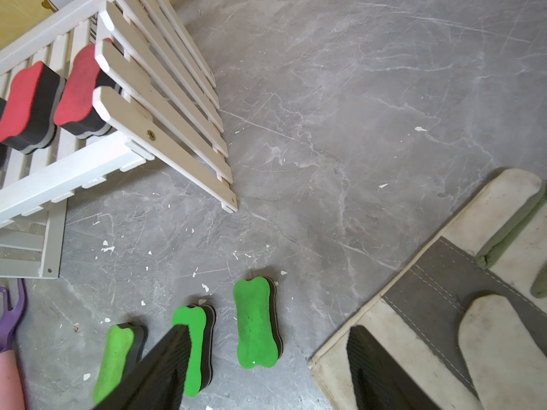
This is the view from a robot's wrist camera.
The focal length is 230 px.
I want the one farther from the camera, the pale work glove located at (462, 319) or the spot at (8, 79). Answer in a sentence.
The spot at (8, 79) is more distant.
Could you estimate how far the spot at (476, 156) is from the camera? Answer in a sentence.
That's 225 mm.
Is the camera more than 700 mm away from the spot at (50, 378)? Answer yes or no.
No.
